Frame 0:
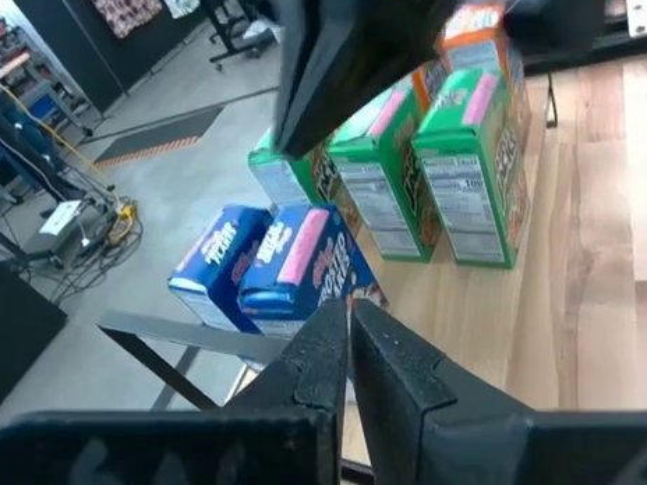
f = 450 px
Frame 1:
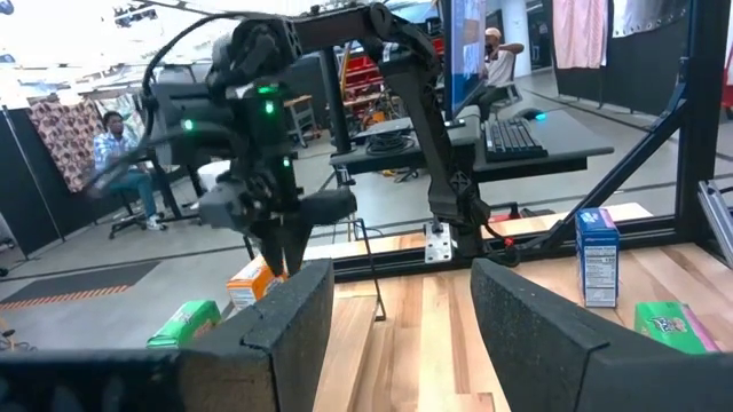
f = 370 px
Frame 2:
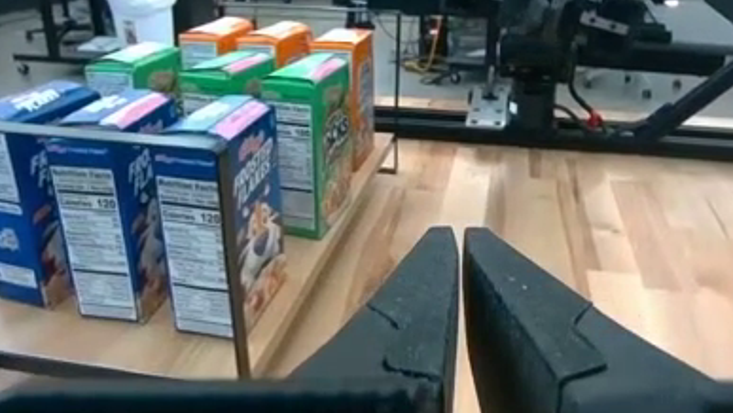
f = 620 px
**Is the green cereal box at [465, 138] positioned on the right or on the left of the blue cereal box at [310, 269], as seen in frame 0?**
right

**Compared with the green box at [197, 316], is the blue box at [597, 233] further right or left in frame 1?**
right

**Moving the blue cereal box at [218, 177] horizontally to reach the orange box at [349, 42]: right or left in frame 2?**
right

